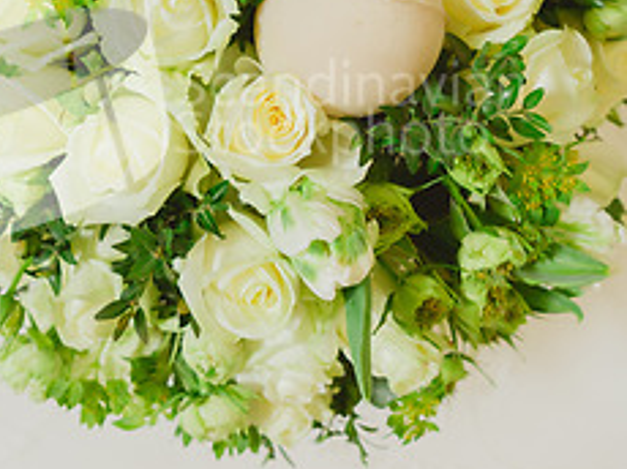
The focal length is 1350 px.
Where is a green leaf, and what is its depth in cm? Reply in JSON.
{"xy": [358, 331], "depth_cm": 50.5}
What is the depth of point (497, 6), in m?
0.504
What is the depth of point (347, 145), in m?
0.501
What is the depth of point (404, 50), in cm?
48.6
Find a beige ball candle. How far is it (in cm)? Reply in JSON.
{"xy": [353, 23], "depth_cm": 48.3}
